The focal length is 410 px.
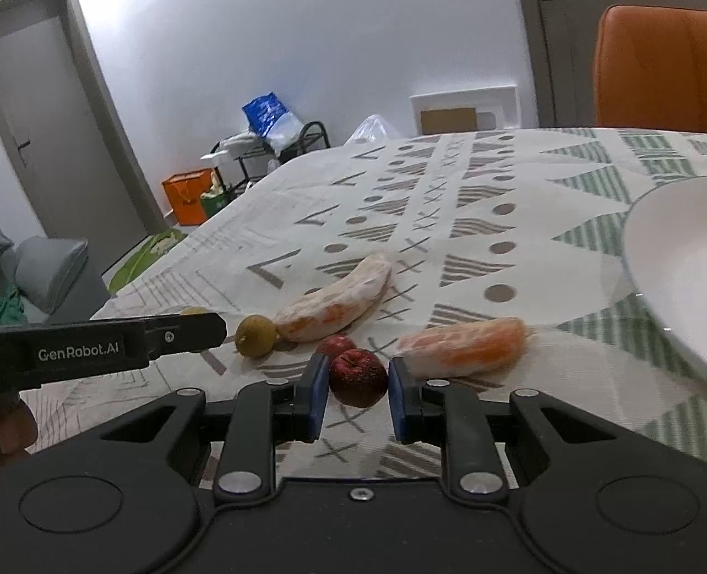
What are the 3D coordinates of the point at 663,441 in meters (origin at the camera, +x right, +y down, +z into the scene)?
(0.129, 0.067, 0.128)

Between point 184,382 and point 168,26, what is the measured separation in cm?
233.7

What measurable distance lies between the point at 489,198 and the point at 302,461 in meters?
0.243

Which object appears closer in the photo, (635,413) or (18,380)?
(18,380)

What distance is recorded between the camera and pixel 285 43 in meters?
1.657

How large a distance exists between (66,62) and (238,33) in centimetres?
126.5

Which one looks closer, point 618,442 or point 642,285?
point 618,442

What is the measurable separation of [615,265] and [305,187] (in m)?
0.347

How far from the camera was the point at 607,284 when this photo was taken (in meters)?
0.208

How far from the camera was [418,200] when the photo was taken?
13.85 inches

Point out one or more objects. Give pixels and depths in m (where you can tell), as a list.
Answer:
- white plate [680,320]
- wrapped orange segment [466,347]: 0.186 m
- longer wrapped segment [336,307]: 0.241 m
- dark red fruit [358,377]: 0.126 m

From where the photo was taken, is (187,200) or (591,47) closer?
(591,47)

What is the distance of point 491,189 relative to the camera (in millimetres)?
321

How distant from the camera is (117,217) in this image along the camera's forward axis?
2385mm

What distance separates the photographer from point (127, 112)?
7.266 feet

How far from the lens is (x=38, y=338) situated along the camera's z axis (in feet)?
0.356

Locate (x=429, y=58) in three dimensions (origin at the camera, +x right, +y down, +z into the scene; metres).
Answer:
(0.306, -0.930, 1.471)

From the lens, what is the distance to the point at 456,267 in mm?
265
